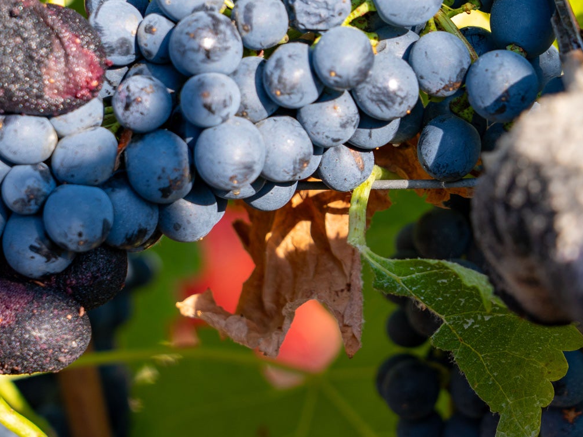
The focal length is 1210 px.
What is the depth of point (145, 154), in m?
0.215
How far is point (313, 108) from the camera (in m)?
0.218
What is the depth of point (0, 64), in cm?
21.1
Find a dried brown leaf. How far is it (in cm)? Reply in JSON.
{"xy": [292, 273], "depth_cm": 25.2}
